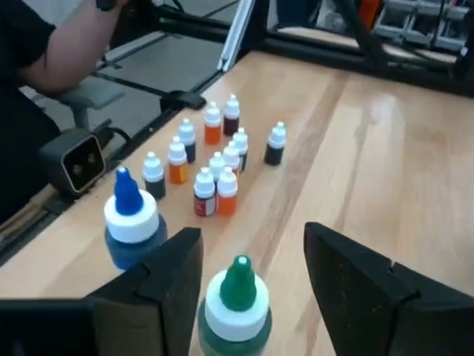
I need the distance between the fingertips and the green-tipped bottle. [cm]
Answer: Approx. 3.8 cm.
